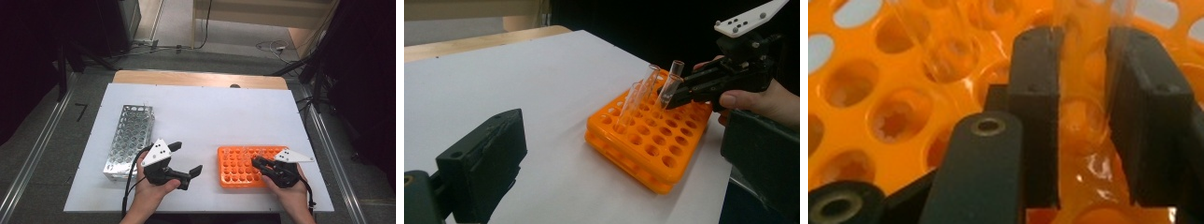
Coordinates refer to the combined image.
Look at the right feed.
Q1. What distance is there between the surface at (1008, 129) and the surface at (830, 4)?
A1. Around 10.9 centimeters.

Q2. Which one is more distant from the lens: the surface at (1180, 194) or the surface at (985, 22)?
A2. The surface at (985, 22) is deeper.

Q3. what is distance of the surface at (830, 4) to the camera
A3. Looks like 15.2 centimeters.

Q4. Between the surface at (1008, 129) and the surface at (985, 75), how much farther out is the latter?
A4. Roughly 5.2 centimeters.

Q5. What's the distance between the surface at (1180, 194) and the surface at (1071, 159)?
A5. approx 2.5 centimeters

Q6. Tell me if the surface at (925, 141) is beyond 24 centimeters from the camera. (yes/no)
A6. no

